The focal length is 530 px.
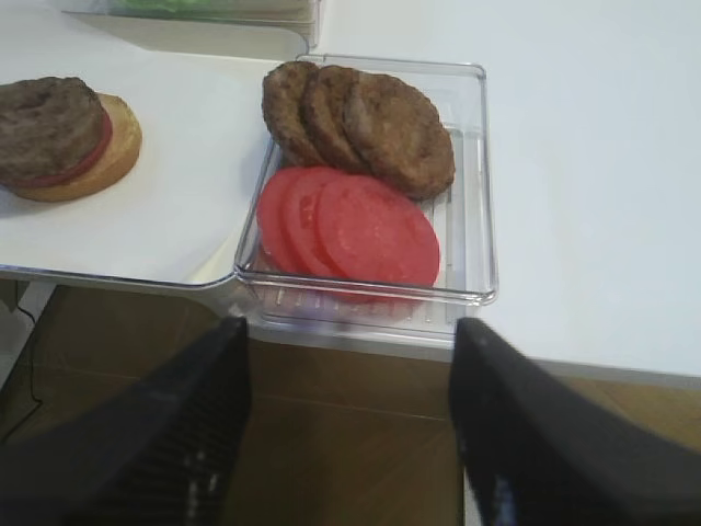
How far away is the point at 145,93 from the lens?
16.48 inches

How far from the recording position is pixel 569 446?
0.07 m

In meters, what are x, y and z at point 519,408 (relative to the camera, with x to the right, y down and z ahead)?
(0.025, 0.024, 0.079)

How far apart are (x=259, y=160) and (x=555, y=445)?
33.4cm

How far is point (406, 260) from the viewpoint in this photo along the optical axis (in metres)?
0.31

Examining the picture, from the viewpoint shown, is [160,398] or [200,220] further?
[200,220]

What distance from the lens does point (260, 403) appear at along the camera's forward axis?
1.14m

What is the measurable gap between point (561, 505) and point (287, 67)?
31.5 centimetres

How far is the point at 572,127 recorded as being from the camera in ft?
1.34

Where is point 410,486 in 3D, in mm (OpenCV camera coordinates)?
(110, 466, 1047)

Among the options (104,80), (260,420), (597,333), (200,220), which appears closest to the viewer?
(597,333)

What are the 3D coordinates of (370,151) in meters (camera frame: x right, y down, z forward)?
(0.010, -0.057, 0.319)

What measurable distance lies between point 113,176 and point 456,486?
3.062 feet

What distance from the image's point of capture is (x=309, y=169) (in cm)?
31.4

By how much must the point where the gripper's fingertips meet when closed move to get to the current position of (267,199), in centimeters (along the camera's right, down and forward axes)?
(-4.7, -5.1, 17.2)

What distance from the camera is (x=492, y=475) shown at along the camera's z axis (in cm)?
9.3

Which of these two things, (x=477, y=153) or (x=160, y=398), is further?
(x=477, y=153)

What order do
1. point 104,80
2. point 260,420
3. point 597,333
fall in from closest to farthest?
point 597,333
point 104,80
point 260,420

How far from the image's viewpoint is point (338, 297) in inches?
11.28

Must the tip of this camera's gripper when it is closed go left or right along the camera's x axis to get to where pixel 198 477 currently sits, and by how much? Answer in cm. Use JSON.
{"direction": "left", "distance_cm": 2.5}

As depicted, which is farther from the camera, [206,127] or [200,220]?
[206,127]

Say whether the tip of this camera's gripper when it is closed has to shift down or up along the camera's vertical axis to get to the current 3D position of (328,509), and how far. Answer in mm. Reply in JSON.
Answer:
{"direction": "down", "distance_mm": 474}

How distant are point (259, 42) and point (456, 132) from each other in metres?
0.18

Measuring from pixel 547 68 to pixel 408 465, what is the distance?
85.3 cm

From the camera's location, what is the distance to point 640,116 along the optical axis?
0.42 m

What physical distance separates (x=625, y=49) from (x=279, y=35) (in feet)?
0.98

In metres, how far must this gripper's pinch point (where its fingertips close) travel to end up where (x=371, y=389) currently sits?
1.08
